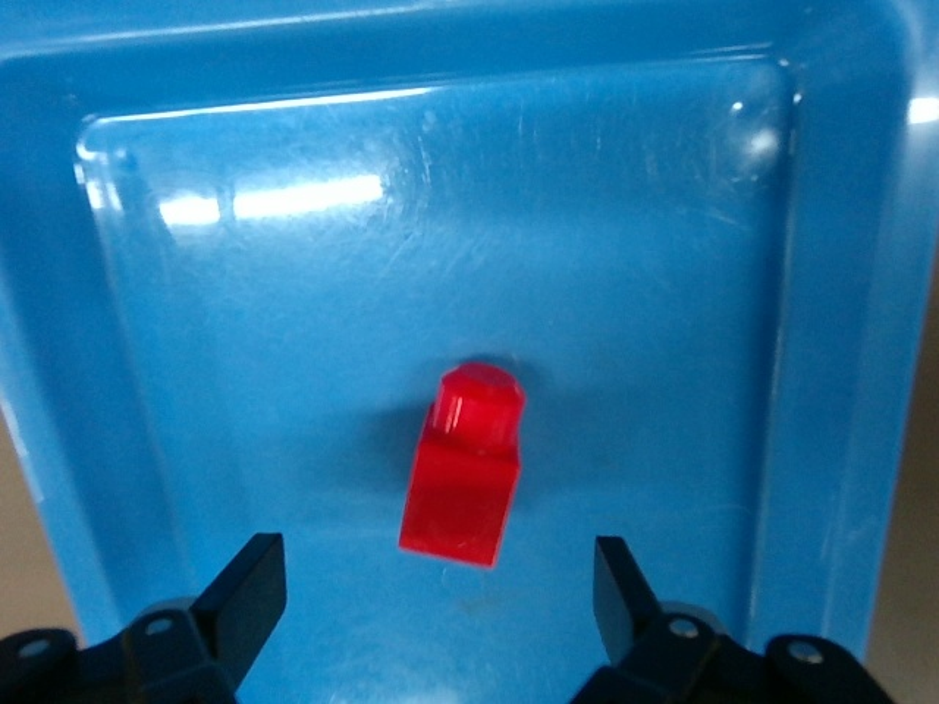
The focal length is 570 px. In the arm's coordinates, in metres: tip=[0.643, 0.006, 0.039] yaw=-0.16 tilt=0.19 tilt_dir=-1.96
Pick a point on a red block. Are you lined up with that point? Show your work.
Red block: pixel (464, 477)
Where the gripper would land: (441, 554)
Error right in the picture ≈ 0.008 m
Error up in the picture ≈ 0.026 m
Picture right, in the arm's axes = (cos(yaw), sin(yaw)) = (cos(-0.16), sin(-0.16)) = (0.987, -0.159)
Picture up, in the arm's axes = (-sin(yaw), cos(yaw)) = (0.159, 0.987)
Move = error right × picture right + error up × picture up = 0.008 × (0.987, -0.159) + 0.026 × (0.159, 0.987) = (0.012, 0.024) m
Target = tip + move = (0.643, 0.006) + (0.012, 0.024) = (0.655, 0.030) m
Length of the move = √(0.012² + 0.024²) = 0.027 m
Lined up (within 0.02 m)? 0.027 ≥ 0.02, so no
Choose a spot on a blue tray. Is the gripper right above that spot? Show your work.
Blue tray: pixel (285, 209)
Where the gripper would land: (441, 554)
Error right in the picture ≈ -0.046 m
Error up in the picture ≈ 0.102 m
Picture right, in the arm's axes = (cos(yaw), sin(yaw)) = (cos(-0.16), sin(-0.16)) = (0.987, -0.159)
Picture up, in the arm's axes = (-sin(yaw), cos(yaw)) = (0.159, 0.987)
Move = error right × picture right + error up × picture up = -0.046 × (0.987, -0.159) + 0.102 × (0.159, 0.987) = (-0.029, 0.108) m
Target = tip + move = (0.643, 0.006) + (-0.029, 0.108) = (0.614, 0.114) m
Length of the move = √((-0.029)² + 0.108²) = 0.112 m
Lined up (within 0.02 m)? 0.112 ≥ 0.02, so no
